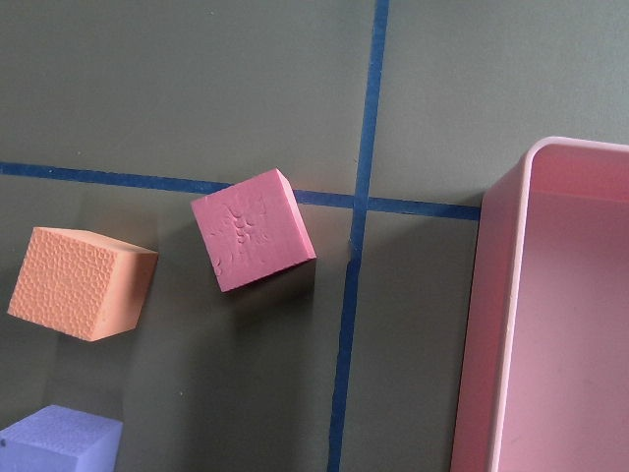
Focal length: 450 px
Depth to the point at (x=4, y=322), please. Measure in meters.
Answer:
Approximately 0.356 meters.
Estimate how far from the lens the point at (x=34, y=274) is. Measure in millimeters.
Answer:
Approximately 292 millimeters.
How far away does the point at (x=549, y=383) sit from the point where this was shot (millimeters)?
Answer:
Approximately 321 millimeters.
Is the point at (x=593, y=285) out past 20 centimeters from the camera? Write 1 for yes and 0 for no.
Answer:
1
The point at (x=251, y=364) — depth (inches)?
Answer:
Approximately 13.4 inches.
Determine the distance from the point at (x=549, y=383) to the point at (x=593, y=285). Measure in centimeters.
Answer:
Approximately 7.6 centimeters.
